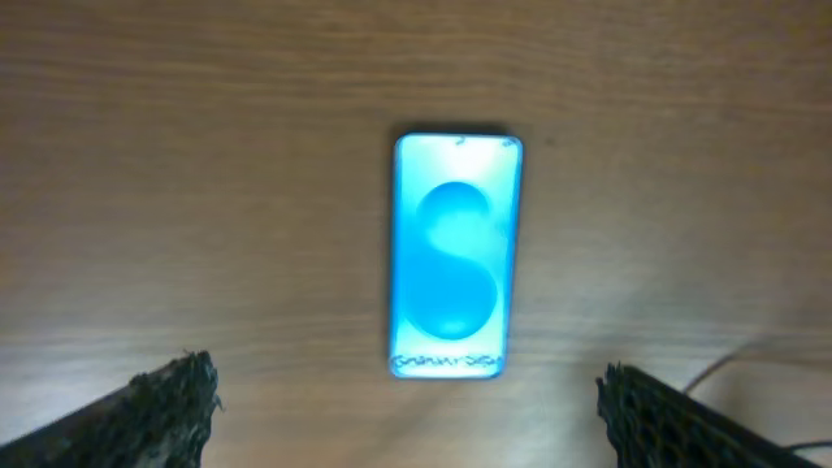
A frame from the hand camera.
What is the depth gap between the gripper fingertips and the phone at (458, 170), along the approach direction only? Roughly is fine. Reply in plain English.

I'd say 169 mm.

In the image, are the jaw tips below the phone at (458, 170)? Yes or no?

Yes.

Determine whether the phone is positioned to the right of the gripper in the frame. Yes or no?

yes

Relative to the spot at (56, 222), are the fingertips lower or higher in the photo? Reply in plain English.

In the photo, the fingertips appear lower than the spot at (56, 222).

